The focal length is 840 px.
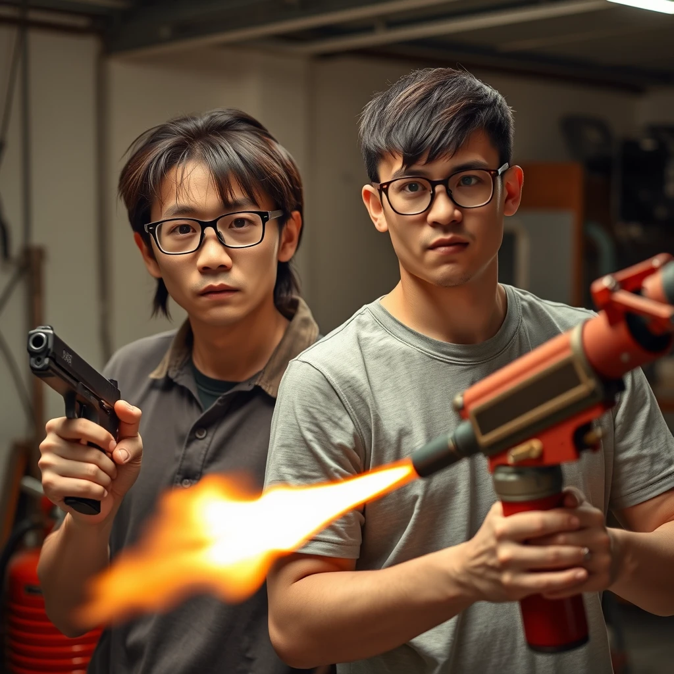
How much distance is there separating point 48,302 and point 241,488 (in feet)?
9.21

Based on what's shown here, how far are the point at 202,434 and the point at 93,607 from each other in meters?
0.38

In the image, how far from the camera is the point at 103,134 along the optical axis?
407cm

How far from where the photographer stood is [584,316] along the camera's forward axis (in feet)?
4.51

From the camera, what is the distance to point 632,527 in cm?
131

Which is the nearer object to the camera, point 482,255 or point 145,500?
point 482,255

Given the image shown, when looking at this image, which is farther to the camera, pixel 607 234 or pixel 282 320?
pixel 607 234

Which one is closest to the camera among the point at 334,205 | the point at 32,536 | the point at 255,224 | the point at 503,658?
the point at 503,658

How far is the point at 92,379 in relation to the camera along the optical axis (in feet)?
4.21

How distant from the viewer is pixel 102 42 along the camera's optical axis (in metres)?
4.05

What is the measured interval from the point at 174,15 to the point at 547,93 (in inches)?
124

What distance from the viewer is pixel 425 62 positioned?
16.6 ft

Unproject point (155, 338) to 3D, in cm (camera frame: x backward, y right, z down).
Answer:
(-184, -40, 0)

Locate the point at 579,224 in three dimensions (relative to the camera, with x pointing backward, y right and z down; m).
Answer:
(-5.13, 1.48, -0.69)

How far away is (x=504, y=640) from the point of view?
47.6 inches

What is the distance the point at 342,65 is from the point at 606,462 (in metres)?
4.05

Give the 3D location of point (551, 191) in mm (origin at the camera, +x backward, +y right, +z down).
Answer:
(-5230, 1335, -908)

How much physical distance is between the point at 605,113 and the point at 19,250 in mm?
4285

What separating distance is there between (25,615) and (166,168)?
2.07m

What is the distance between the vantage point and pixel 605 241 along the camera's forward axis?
5277mm

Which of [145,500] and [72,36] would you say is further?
[72,36]

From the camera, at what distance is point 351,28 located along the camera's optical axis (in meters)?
4.19

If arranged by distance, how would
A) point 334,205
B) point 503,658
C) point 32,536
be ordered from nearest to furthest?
point 503,658 < point 32,536 < point 334,205
